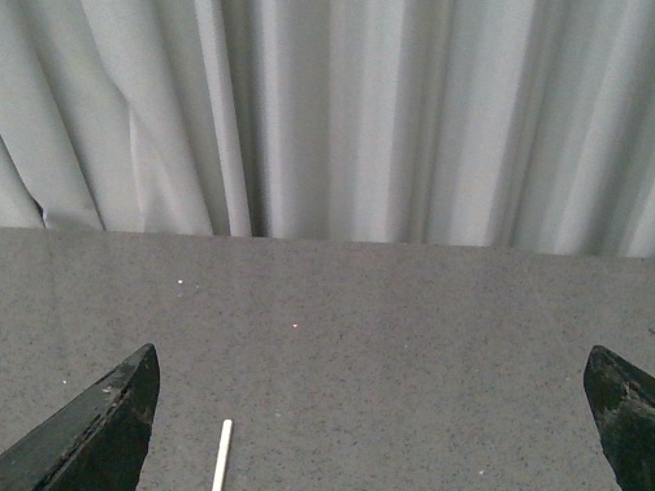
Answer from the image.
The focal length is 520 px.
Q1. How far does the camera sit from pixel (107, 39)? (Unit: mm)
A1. Around 557 millimeters

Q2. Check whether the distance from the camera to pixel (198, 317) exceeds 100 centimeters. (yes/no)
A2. No

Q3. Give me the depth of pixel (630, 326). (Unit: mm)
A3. Around 552 millimeters

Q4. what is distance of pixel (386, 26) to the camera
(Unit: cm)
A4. Around 56.9 centimeters

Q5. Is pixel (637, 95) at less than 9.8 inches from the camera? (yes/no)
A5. No

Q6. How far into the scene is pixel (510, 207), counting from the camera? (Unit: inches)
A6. Around 27.2 inches

